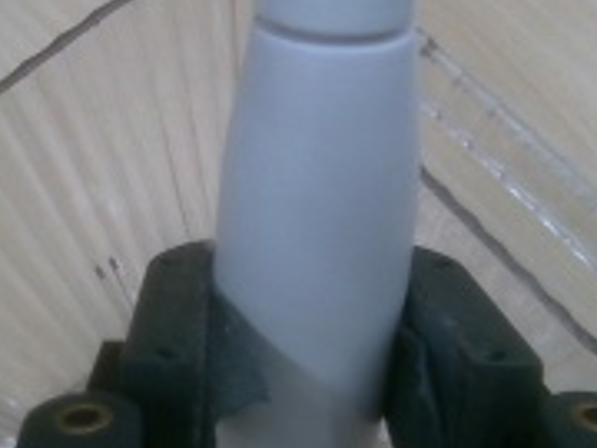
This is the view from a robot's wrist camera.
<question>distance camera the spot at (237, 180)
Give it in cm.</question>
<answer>8.4</answer>
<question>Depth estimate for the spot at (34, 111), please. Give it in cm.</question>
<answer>22.5</answer>
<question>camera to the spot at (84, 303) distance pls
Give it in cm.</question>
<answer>20.0</answer>
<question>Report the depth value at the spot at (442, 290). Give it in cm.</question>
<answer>9.1</answer>
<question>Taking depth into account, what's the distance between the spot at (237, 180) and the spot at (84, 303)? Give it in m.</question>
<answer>0.130</answer>
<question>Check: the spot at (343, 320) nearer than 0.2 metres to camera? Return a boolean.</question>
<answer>True</answer>
